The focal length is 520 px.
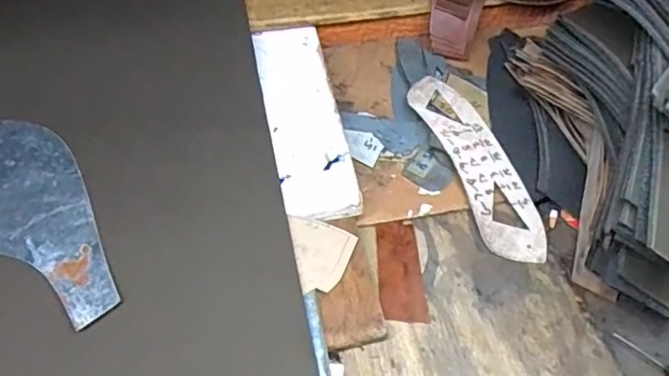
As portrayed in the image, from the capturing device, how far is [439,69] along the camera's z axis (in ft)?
2.483

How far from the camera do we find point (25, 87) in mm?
604

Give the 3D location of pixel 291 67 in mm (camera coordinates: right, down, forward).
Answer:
(-58, -160, 695)

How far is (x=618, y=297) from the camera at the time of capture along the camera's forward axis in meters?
0.566

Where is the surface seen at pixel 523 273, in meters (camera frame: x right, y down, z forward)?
(0.205, 0.093, 0.568)

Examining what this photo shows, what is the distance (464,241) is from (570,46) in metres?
0.253

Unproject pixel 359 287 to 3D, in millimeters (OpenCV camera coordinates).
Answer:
(26, 101, 532)

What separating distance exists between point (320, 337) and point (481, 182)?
26.9cm

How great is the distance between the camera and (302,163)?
1.977ft

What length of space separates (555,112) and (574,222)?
0.496ft

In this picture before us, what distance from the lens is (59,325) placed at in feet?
1.869

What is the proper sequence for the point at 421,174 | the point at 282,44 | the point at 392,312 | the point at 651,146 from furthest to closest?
the point at 282,44 → the point at 421,174 → the point at 392,312 → the point at 651,146

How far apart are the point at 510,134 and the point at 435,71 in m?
0.154

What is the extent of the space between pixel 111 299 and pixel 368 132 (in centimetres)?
36.2

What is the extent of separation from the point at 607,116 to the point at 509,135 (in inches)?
4.81

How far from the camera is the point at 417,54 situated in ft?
2.544

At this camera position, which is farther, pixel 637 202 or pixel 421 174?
pixel 421 174

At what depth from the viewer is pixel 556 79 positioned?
63.9 centimetres

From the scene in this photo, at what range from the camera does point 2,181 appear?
56.9 centimetres

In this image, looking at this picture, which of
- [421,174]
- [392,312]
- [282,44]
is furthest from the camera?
[282,44]

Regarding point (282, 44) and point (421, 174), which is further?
point (282, 44)

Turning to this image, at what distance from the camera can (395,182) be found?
0.639 m
